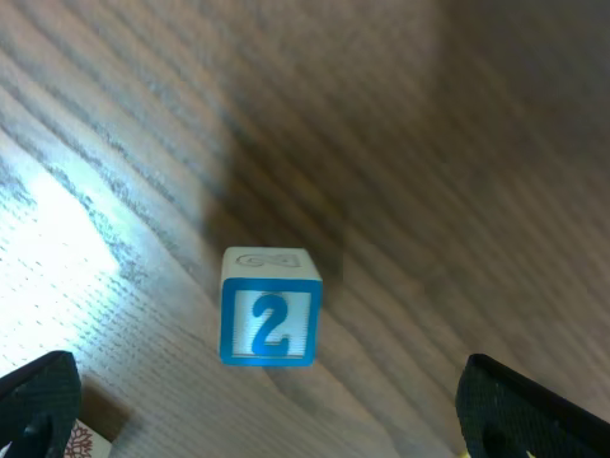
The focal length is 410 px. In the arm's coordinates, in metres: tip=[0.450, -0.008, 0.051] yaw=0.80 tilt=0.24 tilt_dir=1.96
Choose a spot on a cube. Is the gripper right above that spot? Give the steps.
Cube: at (271, 279)
Spot straight below the gripper: (252, 318)
Gap right in the picture: about 0.005 m
Gap up in the picture: about 0.012 m
Picture right, in the arm's axes = (cos(yaw), sin(yaw)) = (cos(0.80), sin(0.80)) = (0.697, 0.717)
Picture up, in the arm's axes = (-sin(yaw), cos(yaw)) = (-0.717, 0.697)
Move = gap right * picture right + gap up * picture up = 0.005 * (0.697, 0.717) + 0.012 * (-0.717, 0.697) = (-0.005, 0.012) m
New position = tip + move = (0.450, -0.008) + (-0.005, 0.012) = (0.445, 0.004) m
Distance to move = sqrt((-0.005)^2 + 0.012^2) = 0.013 m
Lined up (within 0.02 m)? 0.013 < 0.02, so yes
